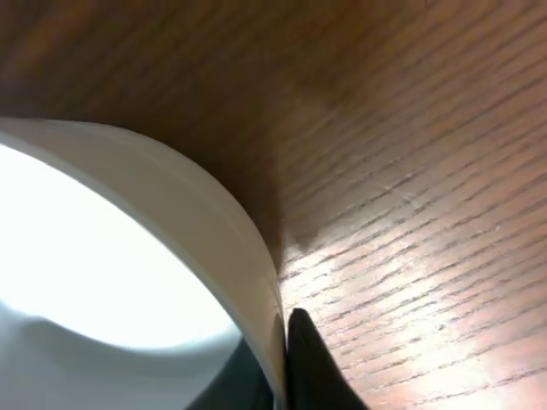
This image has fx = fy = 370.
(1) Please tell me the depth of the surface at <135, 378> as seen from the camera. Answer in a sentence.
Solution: The z-distance from the camera to the surface at <135, 378> is 5.0 inches.
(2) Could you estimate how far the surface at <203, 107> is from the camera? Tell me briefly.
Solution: The surface at <203, 107> sits 3.8 inches from the camera.
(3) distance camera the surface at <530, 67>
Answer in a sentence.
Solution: The camera sees the surface at <530, 67> at a depth of 3.3 inches.
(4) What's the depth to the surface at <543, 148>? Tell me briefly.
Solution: The camera depth at the surface at <543, 148> is 3.6 inches.
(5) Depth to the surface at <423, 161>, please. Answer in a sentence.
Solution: The distance from the camera to the surface at <423, 161> is 3.8 inches.
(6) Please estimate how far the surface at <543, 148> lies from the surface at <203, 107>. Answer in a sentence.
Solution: The straight-line distance between the surface at <543, 148> and the surface at <203, 107> is 3.4 inches.
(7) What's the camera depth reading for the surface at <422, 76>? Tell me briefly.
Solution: The surface at <422, 76> is at a depth of 3.5 inches.
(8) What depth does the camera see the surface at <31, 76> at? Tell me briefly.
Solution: The camera depth at the surface at <31, 76> is 3.8 inches.
